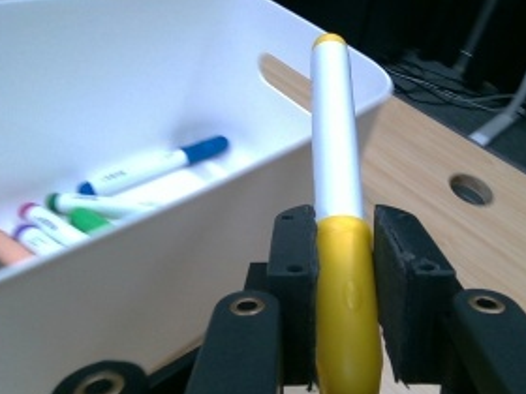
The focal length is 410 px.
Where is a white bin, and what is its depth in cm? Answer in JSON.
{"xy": [76, 79], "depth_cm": 27.3}
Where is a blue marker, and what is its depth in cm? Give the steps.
Pixel: (126, 177)
Endpoints: (80, 192), (228, 143)
Apparent span = √((228 - 80)² + (192 - 143)²) = 156 px
True span ≈ 12.8 cm
Distance from the camera = focal length · true span / apparent span = 410 · 12.8 / 156 = 33.6 cm
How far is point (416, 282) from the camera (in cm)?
7.1
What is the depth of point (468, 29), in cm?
203.3
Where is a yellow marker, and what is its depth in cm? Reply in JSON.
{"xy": [346, 323], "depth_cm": 8.5}
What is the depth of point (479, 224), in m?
0.40
